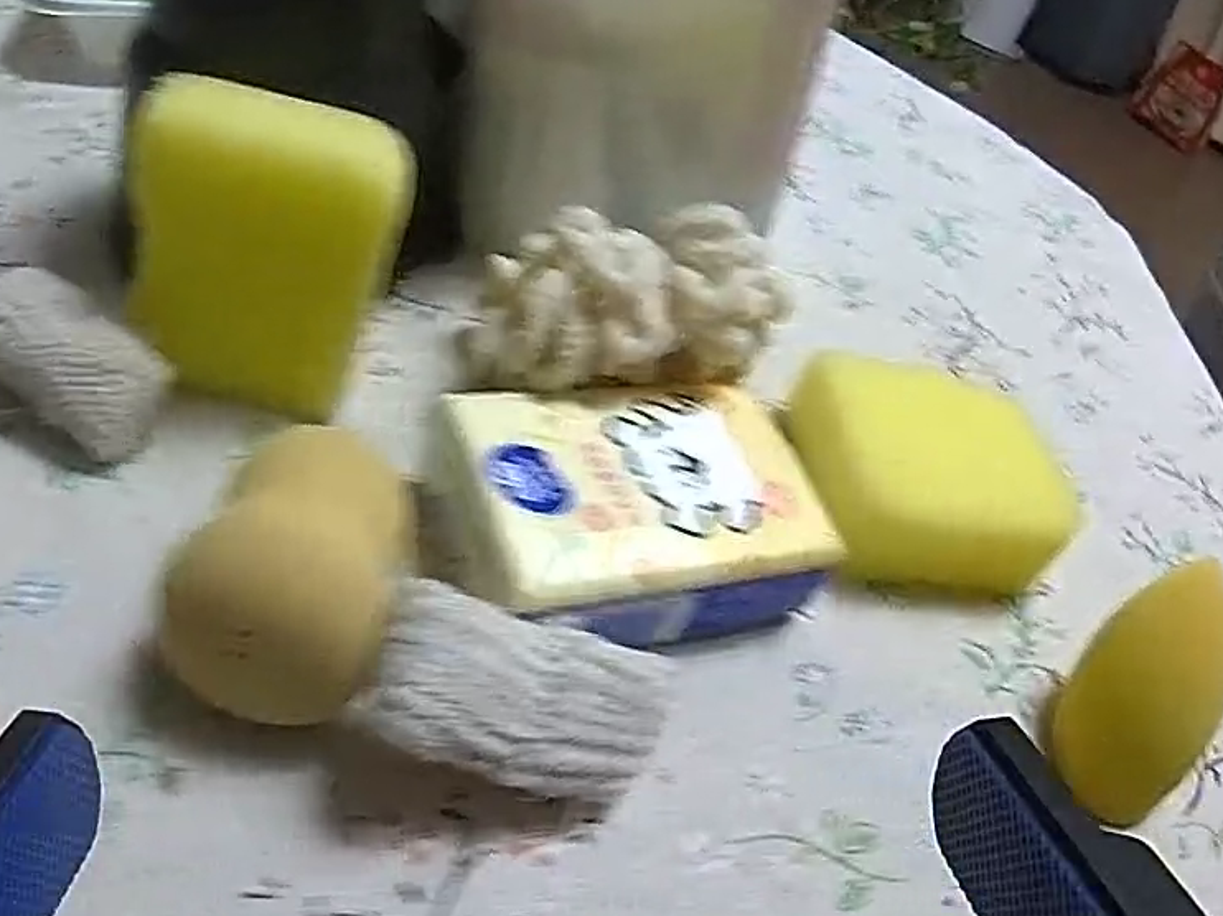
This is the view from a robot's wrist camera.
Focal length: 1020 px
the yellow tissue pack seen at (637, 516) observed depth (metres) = 0.19
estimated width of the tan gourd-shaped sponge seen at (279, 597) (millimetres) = 35
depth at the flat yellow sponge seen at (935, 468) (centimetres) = 23
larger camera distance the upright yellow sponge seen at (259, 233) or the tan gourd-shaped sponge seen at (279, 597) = upright yellow sponge
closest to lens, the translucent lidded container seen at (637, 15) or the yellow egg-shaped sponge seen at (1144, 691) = yellow egg-shaped sponge
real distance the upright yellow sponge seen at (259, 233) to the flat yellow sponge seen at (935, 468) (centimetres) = 16
